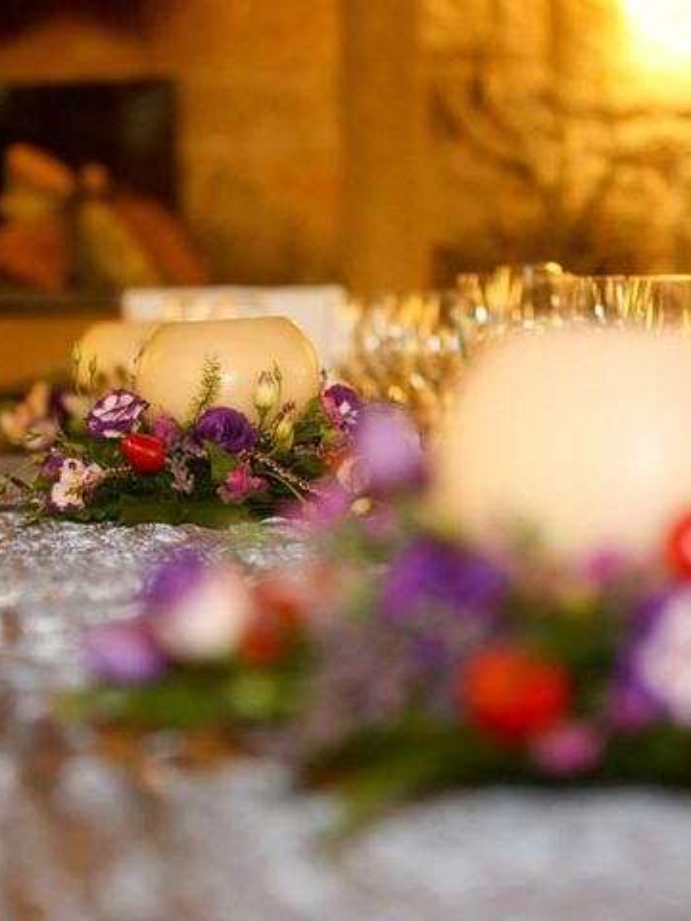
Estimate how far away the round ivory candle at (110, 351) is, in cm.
187.3
